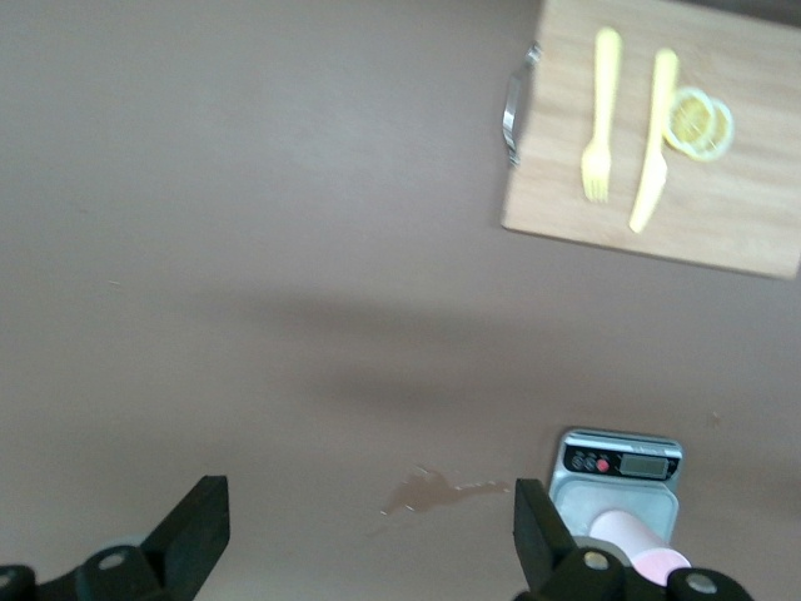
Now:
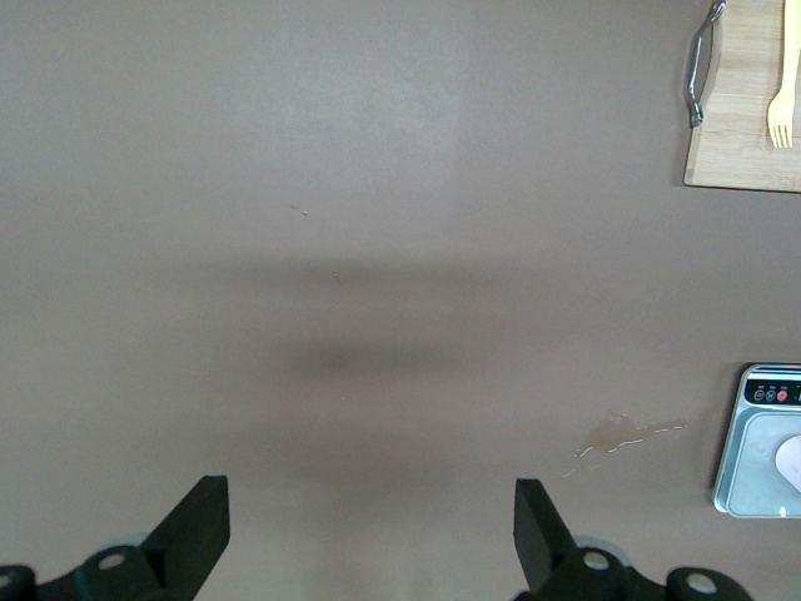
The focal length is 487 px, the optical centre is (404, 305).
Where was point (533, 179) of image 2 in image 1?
[337, 204]
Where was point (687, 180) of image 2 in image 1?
[504, 223]
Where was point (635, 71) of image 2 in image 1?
[449, 104]
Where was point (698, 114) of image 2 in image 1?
[515, 156]
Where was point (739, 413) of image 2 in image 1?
[557, 480]
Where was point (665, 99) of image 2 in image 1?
[480, 136]
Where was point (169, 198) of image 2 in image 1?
out of view
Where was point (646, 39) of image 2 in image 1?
[460, 73]
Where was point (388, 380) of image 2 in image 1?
[168, 407]
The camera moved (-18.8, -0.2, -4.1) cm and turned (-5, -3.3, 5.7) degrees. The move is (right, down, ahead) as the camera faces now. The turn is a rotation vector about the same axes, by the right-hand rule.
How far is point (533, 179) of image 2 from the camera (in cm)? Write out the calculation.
Match in image 1: (337, 204)
Lens distortion: small
With the camera's turn undone = (337, 204) rotated by (5, 3.3, -5.7) degrees = (352, 166)
Disparity in x = 352 - 533 = -181 px
Pixels from centre = 352 - 404 = -52 px
Depth = (focal length * move right - pixels from centre * move ahead) / disparity = (487 * (-18.8) - (-52) * (-4.1)) / (-181) = (-9155.6 - 213.2) / (-181) = -9368.8 / (-181) = 51.8 cm
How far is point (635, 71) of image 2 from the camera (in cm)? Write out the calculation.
Match in image 1: (449, 104)
Lens distortion: small
With the camera's turn undone = (449, 104) rotated by (5, 3.3, -5.7) degrees = (457, 46)
Disparity in x = 457 - 635 = -178 px
Pixels from centre = 457 - 404 = 53 px
Depth = (focal length * move right - pixels from centre * move ahead) / disparity = (487 * (-18.8) - 53 * (-4.1)) / (-178) = (-9155.6 - (-217.3)) / (-178) = -8938.3 / (-178) = 50.2 cm
